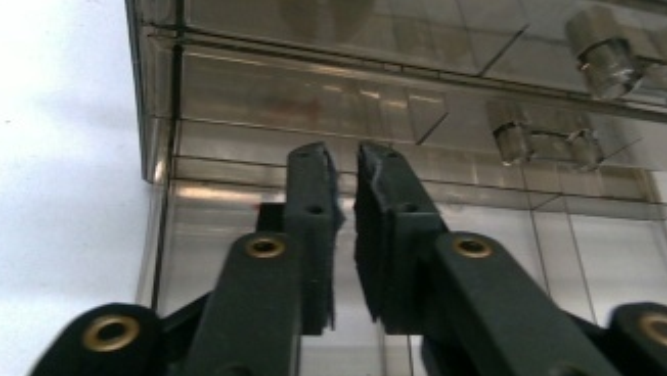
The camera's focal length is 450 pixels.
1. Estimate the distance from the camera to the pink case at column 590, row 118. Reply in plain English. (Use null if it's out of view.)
null
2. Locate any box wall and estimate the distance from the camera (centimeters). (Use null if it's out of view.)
column 410, row 66, 10.6 cm
